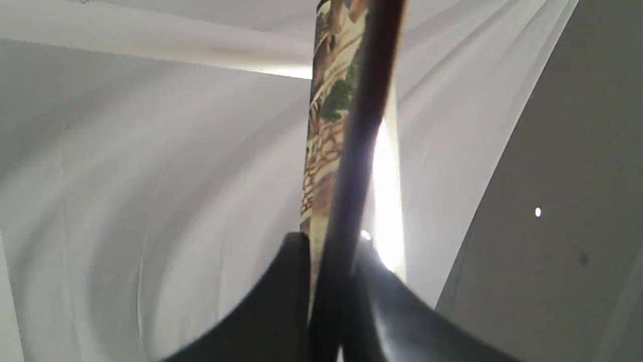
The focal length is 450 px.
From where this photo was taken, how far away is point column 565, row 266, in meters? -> The depth is 3.264 m.
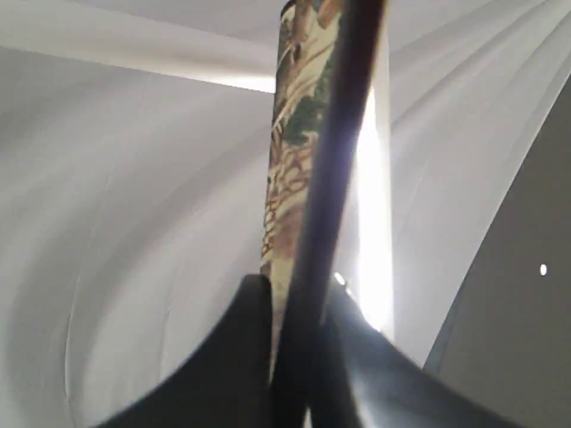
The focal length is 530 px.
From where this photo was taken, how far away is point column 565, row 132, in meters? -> The depth is 2.929 m.
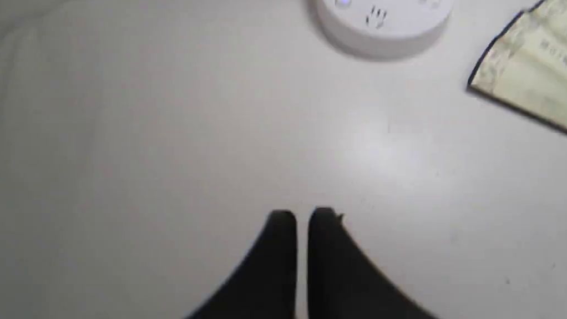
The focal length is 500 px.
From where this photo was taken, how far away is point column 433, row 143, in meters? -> The depth is 0.472 m.
